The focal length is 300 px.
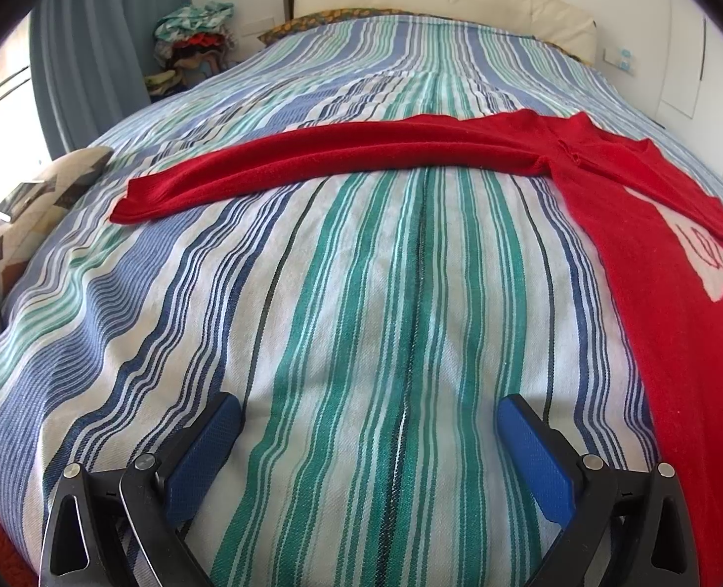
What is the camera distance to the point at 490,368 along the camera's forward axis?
9.2 centimetres

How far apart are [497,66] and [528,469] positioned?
124.1 centimetres

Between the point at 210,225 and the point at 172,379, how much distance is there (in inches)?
3.71

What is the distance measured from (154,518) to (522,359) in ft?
0.379

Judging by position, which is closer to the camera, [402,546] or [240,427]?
[402,546]

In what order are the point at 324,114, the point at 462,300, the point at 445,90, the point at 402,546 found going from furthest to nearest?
the point at 445,90 > the point at 324,114 > the point at 462,300 > the point at 402,546

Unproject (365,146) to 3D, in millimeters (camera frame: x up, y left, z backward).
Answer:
(98, -3, -186)

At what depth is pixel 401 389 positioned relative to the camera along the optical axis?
9.0 cm

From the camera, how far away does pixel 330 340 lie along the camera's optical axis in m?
0.103

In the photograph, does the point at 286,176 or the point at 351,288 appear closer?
the point at 351,288

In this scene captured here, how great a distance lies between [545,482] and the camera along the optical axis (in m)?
0.056

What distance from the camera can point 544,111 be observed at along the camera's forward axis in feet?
1.046

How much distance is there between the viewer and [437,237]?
0.133 metres

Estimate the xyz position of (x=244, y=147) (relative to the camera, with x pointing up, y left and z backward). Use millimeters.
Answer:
(105, 83, -189)

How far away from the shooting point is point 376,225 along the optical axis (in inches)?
5.51

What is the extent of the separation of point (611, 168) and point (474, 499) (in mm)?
299

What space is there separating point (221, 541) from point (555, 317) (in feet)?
0.458

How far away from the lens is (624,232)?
5.31 inches

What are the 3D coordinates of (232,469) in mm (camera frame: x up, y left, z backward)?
(-54, 41, -77)

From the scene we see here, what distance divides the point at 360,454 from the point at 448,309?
5.9 cm

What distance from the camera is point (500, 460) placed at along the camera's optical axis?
0.075 metres

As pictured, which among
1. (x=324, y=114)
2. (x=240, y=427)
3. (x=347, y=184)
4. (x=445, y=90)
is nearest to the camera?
(x=240, y=427)

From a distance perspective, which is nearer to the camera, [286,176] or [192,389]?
[192,389]
